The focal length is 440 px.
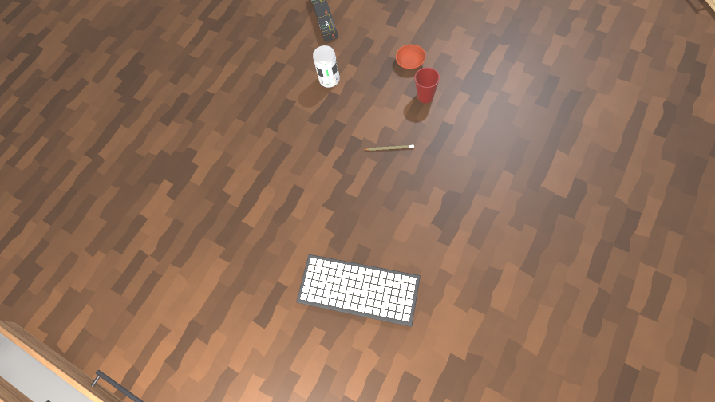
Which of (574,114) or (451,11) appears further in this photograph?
(451,11)

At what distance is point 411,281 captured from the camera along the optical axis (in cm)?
113.4

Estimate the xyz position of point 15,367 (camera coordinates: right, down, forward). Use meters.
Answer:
(-0.877, 0.427, 1.140)

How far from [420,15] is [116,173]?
1.094 metres

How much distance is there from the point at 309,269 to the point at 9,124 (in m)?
1.146

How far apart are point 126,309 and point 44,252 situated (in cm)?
32.7

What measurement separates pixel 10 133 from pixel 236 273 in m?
0.939

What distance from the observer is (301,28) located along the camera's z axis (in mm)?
1508

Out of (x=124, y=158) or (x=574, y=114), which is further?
(x=124, y=158)

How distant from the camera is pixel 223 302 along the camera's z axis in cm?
117.5

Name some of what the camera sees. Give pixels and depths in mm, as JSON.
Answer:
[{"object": "keyboard", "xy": [359, 289], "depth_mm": 1138}, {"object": "cup", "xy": [426, 80], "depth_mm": 1331}, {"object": "can", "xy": [326, 66], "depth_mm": 1309}, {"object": "bowl", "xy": [410, 57], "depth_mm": 1417}]

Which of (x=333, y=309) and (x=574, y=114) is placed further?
(x=574, y=114)

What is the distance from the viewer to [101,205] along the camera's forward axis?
4.329 ft

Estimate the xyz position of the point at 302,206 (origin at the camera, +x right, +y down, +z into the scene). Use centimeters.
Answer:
(-15.7, 1.5, 126.0)

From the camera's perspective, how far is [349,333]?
3.664ft

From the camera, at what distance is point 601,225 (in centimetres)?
116.2

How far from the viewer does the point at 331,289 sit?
3.766ft

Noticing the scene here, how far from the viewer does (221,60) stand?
1.487 metres
